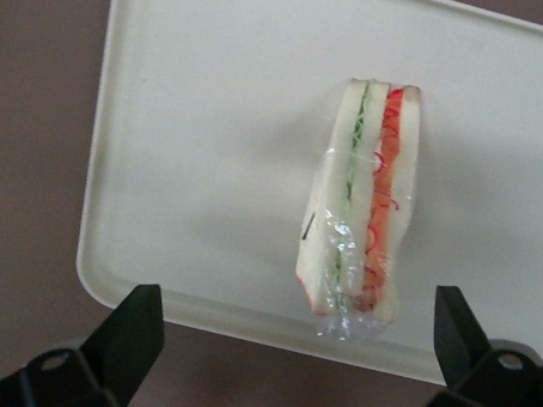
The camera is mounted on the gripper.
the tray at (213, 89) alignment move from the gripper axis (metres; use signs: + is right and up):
-0.068, 0.064
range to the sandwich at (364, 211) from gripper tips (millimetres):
84
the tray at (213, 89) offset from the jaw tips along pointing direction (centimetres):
15.5
